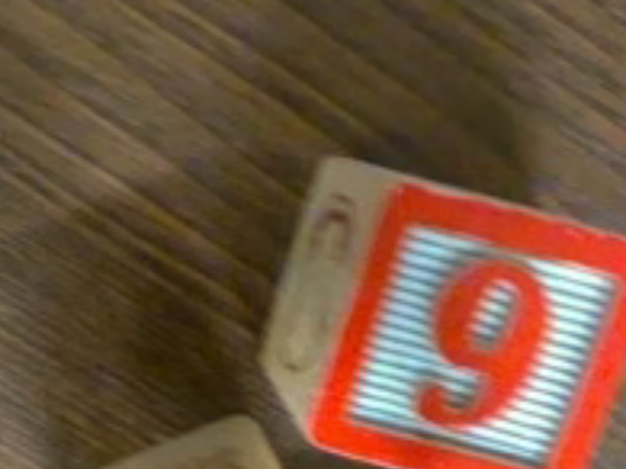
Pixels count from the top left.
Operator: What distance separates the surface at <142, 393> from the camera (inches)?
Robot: 5.5
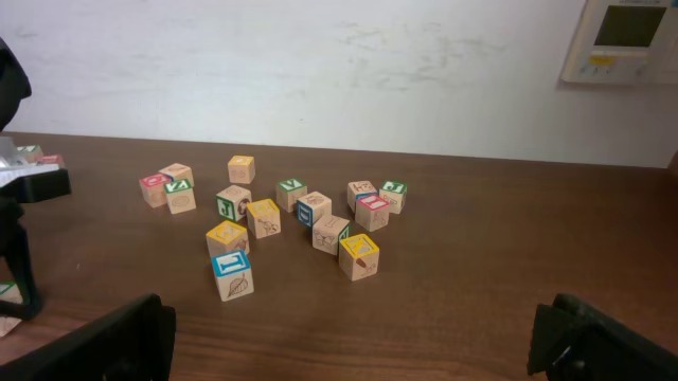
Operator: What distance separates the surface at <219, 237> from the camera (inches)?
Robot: 13.4
